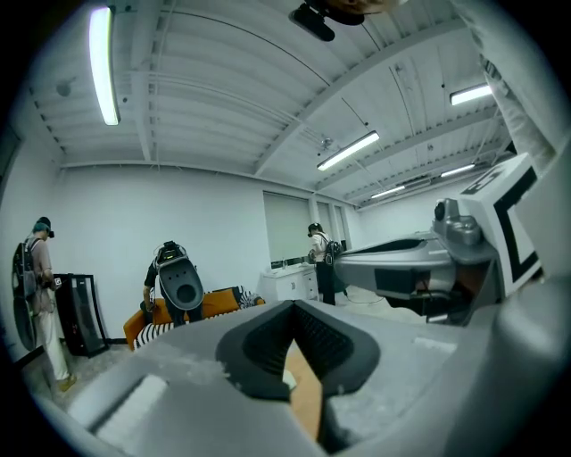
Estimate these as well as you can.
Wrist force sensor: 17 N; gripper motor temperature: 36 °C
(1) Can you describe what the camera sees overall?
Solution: This is a wide fisheye view of a white room with a beamed ceiling and long bright lights. Three people wearing headgear and carrying packs or other gear are spread around the room, near some furniture and pale cabinets. Parts of a grey gripper with dark jaws fill the foreground.
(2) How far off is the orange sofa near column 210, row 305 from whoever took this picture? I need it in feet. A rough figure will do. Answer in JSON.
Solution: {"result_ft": 5}
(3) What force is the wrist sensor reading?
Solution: The wrist force sensor reads 17 N.
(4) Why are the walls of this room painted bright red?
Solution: They aren't red; they're white.
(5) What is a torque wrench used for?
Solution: Tightening bolts to a set torque
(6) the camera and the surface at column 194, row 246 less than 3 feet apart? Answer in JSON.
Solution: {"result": false}
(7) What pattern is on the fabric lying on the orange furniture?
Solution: Black and white stripes
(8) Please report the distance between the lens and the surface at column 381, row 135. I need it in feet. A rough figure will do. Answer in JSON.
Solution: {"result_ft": 6}
